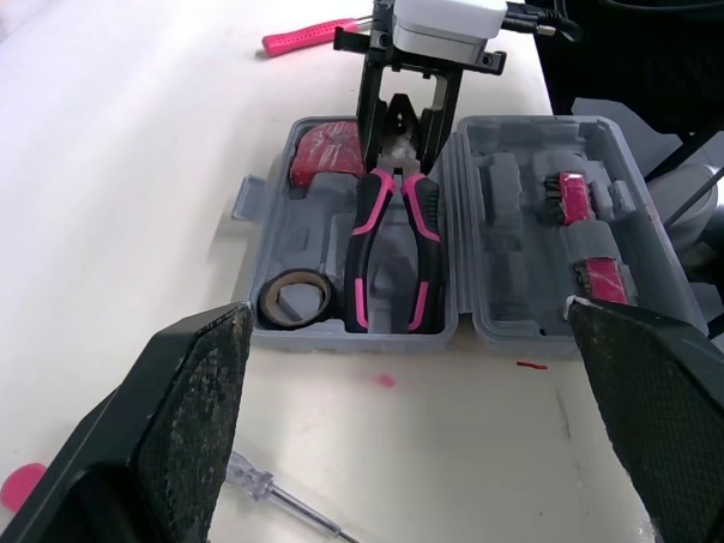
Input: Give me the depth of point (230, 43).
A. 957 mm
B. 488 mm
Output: B
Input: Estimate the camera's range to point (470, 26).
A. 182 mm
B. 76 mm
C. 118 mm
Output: A
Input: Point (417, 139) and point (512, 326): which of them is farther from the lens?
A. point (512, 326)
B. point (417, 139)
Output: B
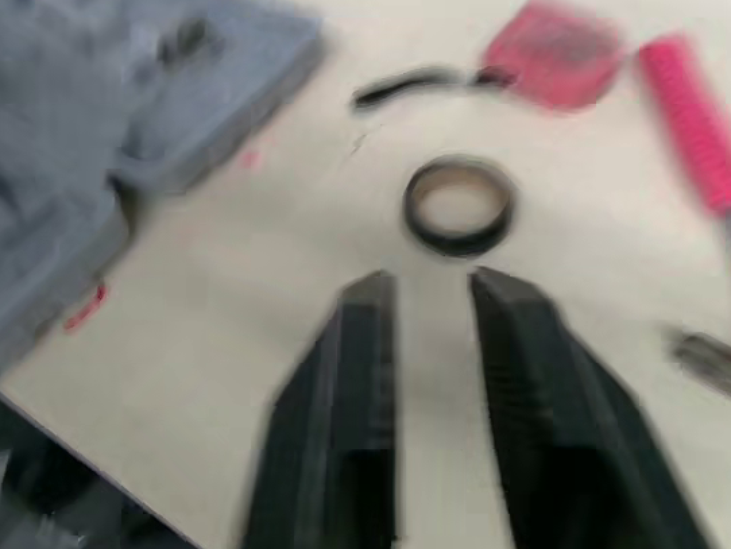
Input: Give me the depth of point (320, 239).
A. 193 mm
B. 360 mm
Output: A
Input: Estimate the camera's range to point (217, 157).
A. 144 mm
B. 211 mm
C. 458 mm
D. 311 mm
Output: B
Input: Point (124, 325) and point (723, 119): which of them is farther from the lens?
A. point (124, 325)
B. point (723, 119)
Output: B
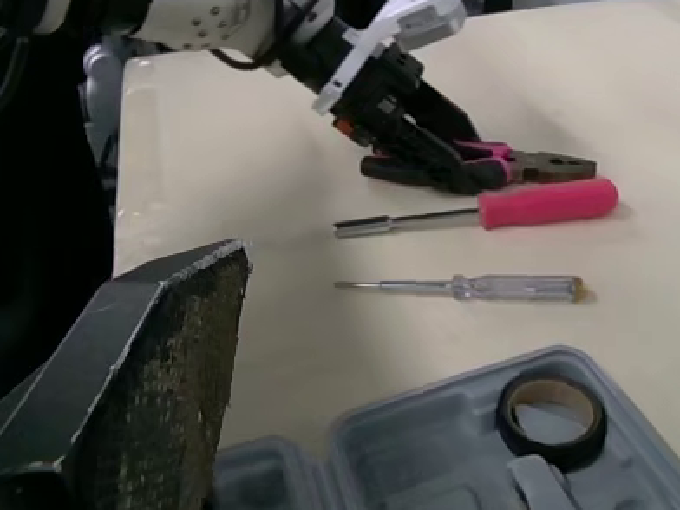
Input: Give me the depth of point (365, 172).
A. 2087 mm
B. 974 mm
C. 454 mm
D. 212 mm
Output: C
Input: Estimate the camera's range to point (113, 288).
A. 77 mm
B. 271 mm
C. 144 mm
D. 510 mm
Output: A
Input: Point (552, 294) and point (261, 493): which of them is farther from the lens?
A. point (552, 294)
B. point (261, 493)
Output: A
